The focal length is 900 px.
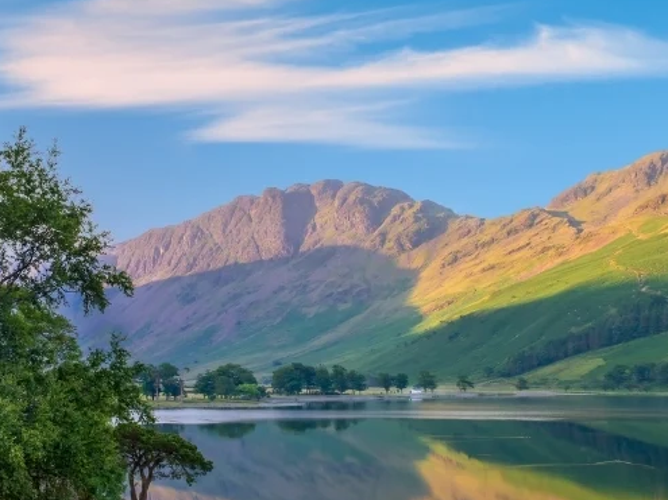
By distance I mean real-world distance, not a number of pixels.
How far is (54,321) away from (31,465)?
7.52 meters

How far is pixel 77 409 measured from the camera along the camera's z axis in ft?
103

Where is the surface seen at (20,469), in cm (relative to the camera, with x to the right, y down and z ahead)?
(-830, 586, 2418)

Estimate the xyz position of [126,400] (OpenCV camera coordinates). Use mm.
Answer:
(-8045, 5891, 35203)

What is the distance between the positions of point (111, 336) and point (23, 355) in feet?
26.8

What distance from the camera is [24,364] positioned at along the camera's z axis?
1187 inches

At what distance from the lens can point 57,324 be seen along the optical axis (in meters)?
34.1

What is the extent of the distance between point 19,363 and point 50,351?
245 cm

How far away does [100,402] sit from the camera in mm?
33361

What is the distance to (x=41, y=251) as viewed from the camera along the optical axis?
3457 cm

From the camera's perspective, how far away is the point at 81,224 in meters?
36.0

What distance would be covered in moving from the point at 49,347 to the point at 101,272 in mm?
4643

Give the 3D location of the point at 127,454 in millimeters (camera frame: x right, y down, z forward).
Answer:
(-14279, 14264, 62735)

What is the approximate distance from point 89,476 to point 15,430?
506 cm

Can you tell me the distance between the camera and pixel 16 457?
2345 centimetres

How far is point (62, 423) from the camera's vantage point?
29.1 m

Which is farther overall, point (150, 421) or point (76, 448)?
point (150, 421)

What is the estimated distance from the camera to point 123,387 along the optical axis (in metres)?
35.2

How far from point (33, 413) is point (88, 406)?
13.0 feet
